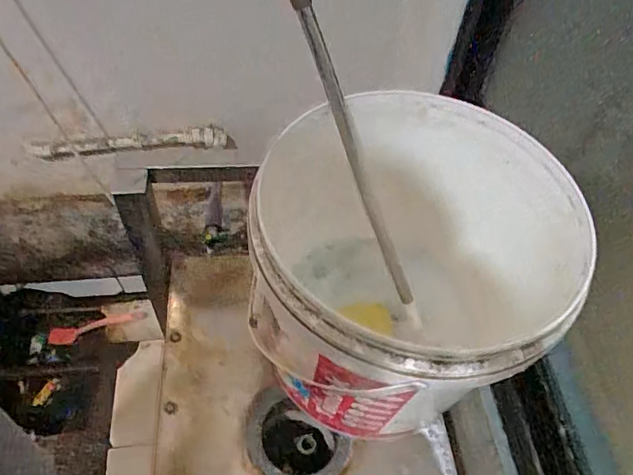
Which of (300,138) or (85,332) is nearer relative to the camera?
(300,138)

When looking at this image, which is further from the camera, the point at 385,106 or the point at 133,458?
the point at 133,458

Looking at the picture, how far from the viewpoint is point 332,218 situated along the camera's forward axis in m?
0.676

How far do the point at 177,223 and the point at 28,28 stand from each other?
571mm

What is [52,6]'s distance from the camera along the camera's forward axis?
2.362 feet

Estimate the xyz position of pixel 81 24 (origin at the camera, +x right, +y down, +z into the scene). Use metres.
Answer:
(-0.348, -0.315, 0.712)

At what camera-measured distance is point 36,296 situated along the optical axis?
1.491m

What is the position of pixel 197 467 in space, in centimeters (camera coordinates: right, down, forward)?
(-14.3, 27.7, 58.7)

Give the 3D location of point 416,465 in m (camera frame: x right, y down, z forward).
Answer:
(0.122, 0.281, 0.616)

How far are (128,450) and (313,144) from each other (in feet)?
3.515

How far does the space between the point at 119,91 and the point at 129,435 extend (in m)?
0.885

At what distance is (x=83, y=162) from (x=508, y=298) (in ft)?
2.776

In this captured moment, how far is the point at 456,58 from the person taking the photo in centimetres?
77.2

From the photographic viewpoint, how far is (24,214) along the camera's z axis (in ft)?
3.747

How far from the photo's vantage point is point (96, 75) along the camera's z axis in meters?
0.852

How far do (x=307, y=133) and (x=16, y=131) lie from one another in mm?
730

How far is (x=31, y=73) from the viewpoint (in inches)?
33.34

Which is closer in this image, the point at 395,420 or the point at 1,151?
the point at 395,420

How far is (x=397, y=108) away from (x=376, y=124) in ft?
0.094

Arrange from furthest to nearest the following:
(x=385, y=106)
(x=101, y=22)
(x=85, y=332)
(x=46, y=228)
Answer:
(x=85, y=332) → (x=46, y=228) → (x=101, y=22) → (x=385, y=106)

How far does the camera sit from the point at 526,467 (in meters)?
0.595

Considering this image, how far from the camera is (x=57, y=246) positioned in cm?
123.6

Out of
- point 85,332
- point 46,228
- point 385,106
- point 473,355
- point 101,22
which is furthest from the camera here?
point 85,332
